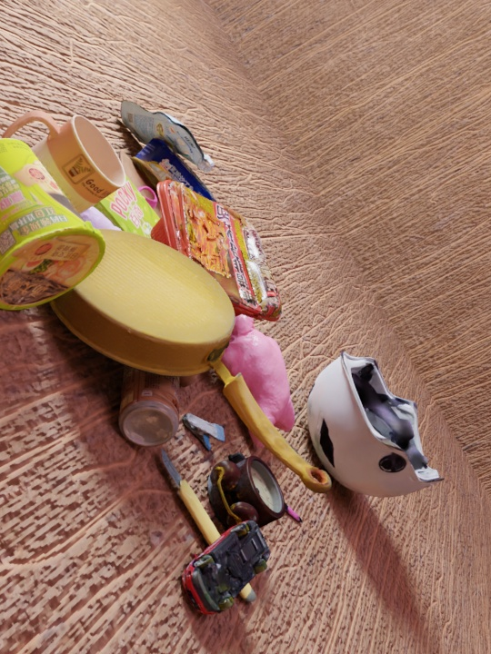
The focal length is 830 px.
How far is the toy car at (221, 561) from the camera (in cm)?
79.9
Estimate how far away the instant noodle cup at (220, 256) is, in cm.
103.2
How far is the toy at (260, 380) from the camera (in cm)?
113.9
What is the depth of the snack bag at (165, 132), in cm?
125.8
